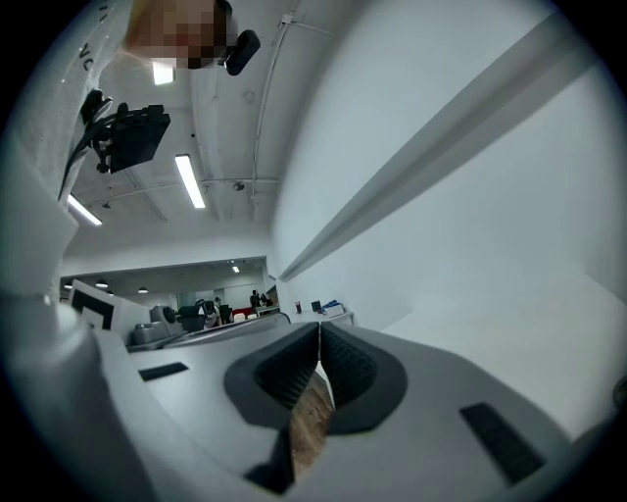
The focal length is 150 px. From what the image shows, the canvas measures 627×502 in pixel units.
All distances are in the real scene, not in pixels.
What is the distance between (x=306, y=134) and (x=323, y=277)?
1.58 m

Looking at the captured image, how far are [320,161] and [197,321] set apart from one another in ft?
7.93

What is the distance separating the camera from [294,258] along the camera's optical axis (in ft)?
6.64

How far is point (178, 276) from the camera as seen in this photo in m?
3.79

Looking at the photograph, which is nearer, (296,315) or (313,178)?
(313,178)

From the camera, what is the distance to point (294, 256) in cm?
201.8

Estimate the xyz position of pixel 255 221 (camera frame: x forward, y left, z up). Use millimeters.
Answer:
(3889, 1658, 757)

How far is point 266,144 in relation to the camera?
1.95m

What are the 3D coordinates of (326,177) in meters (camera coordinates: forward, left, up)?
(1.084, -0.089, 0.548)

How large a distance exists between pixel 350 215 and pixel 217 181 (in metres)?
2.67

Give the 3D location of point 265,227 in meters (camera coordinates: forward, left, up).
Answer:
(3.972, 1.396, 0.571)

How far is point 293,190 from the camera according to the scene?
186.1cm

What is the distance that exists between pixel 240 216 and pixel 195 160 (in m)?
1.91

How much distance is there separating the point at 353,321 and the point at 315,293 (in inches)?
29.22

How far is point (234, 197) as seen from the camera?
3022 mm

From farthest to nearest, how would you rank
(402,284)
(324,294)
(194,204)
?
(194,204)
(324,294)
(402,284)

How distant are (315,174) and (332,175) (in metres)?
0.29

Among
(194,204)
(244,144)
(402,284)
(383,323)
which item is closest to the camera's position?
(402,284)

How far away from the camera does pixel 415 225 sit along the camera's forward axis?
0.66 metres

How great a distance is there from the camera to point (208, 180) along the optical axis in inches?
88.44

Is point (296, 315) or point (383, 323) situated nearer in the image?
point (383, 323)

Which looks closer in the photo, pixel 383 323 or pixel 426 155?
pixel 426 155

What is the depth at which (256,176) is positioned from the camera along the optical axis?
244.3 centimetres
